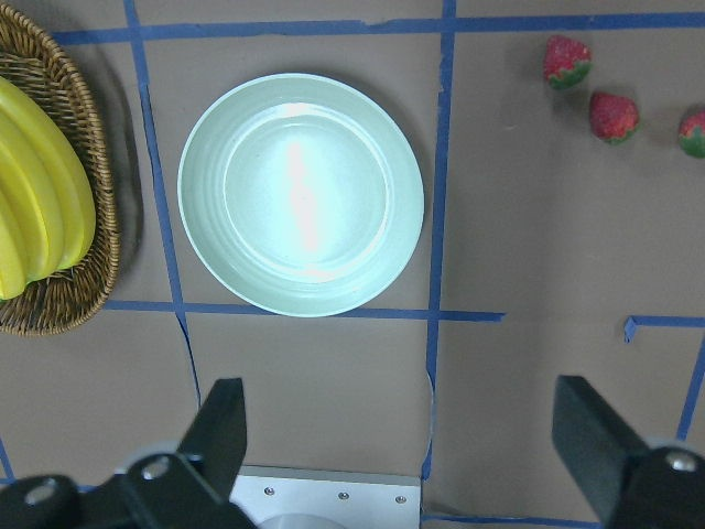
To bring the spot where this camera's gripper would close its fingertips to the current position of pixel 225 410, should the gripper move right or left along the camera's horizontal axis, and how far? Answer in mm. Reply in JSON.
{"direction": "left", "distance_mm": 44}

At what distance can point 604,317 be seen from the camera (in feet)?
1.468

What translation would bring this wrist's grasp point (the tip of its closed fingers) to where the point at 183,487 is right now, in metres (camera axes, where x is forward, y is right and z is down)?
(-0.066, -0.043, 0.002)

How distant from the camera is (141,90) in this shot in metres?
0.409

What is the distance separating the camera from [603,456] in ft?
0.374

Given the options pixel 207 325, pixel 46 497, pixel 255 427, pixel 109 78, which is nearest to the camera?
pixel 46 497

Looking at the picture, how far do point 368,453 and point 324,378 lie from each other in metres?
0.099

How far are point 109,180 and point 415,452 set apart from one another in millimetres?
380

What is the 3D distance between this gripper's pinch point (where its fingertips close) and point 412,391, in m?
0.348

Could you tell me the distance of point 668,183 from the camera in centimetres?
40.0

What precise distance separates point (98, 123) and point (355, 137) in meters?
0.193

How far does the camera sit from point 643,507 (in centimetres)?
8.1

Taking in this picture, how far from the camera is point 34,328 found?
0.466m

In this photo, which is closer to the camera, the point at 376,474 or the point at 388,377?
the point at 388,377

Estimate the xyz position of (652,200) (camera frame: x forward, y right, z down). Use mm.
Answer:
(406, 230, -50)

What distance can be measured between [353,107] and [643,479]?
13.01 inches

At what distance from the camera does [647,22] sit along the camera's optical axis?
1.182 feet

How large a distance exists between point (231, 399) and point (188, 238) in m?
0.315

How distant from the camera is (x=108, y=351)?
51.1 centimetres

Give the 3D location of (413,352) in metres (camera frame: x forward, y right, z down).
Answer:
(0.478, 0.049, 0.083)

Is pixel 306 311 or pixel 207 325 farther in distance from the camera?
pixel 207 325

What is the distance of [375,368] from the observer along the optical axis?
489mm

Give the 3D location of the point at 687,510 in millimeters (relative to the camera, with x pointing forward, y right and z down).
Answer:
(84, 53, 40)

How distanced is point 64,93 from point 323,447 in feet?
1.310

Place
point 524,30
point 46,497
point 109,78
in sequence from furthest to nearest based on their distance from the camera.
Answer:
point 109,78, point 524,30, point 46,497

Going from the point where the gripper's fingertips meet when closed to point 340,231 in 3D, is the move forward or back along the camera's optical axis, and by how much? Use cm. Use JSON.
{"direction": "forward", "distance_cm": 27.1}
